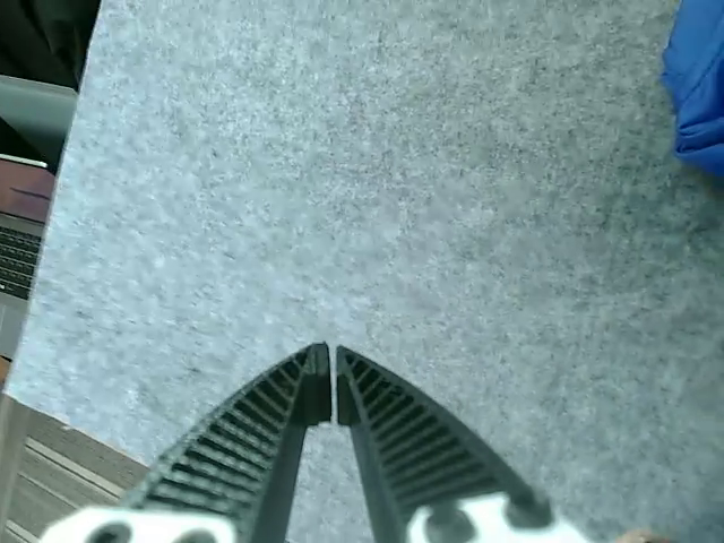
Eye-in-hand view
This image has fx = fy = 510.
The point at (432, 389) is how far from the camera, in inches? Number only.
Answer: 11.5
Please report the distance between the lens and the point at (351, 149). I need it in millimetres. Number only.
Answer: 310
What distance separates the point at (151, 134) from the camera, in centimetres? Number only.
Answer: 36.2
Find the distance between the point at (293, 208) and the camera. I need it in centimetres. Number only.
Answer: 32.3
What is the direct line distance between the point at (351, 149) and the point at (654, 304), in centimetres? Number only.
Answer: 18.5
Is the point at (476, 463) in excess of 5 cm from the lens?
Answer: Yep
